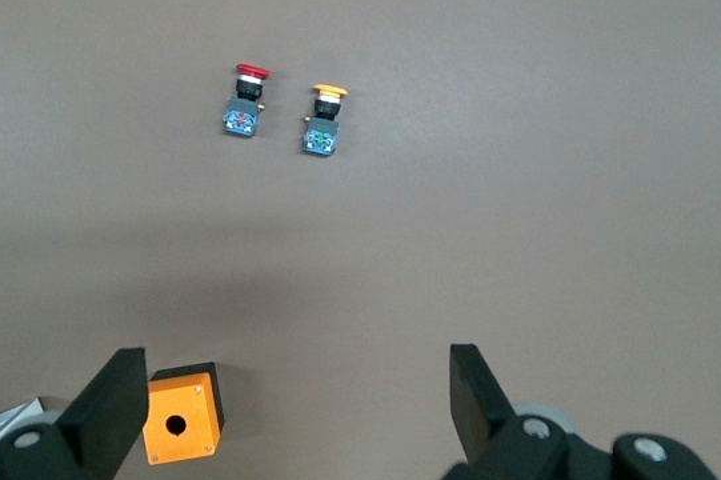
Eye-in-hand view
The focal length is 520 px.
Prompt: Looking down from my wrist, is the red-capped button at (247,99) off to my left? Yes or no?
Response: yes

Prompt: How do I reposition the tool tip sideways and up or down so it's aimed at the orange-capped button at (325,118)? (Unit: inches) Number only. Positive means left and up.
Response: -0.3, 2.6

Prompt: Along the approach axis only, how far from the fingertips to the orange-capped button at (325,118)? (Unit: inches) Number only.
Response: 16.9

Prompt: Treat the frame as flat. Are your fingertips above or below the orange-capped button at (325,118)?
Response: below

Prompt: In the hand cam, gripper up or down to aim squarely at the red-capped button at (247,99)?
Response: up

